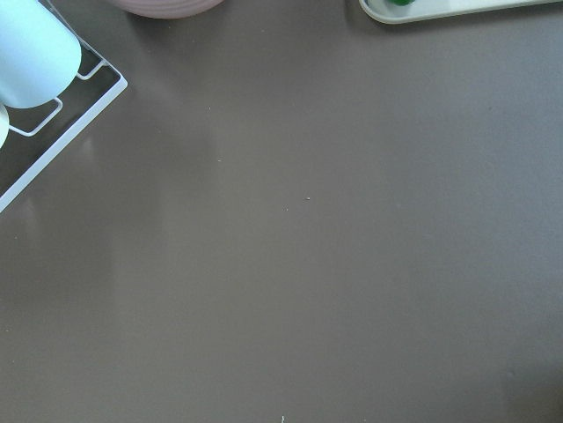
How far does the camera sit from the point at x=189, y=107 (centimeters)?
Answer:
39.1 cm.
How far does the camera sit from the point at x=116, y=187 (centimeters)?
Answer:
37.8 cm.
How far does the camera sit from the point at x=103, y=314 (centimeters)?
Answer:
35.9 cm.
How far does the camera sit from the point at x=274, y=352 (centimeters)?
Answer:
35.5 cm.
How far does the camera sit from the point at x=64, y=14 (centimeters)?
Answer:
40.6 cm.
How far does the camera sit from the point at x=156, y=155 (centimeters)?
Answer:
38.3 cm.
